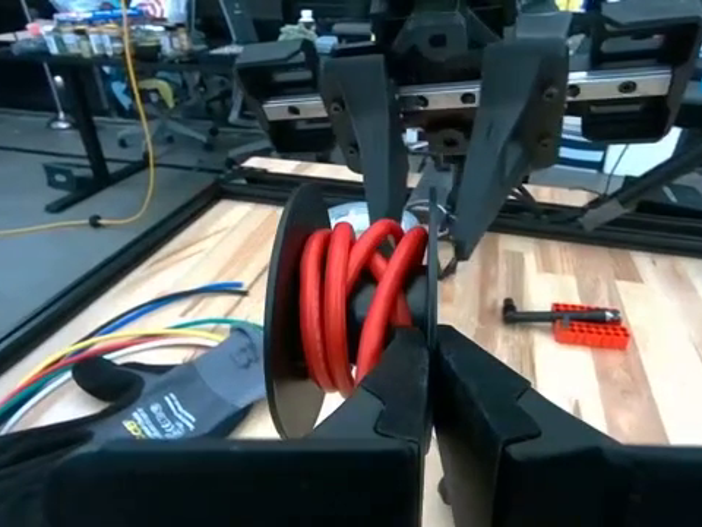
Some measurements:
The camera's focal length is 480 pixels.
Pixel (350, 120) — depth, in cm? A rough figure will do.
~20 cm

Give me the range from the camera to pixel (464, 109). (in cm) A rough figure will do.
~20 cm

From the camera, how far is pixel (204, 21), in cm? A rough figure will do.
~310 cm

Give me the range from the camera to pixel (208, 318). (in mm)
~475 mm

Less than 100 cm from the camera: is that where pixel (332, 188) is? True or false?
true

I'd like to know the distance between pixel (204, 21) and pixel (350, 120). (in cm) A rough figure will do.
~340 cm

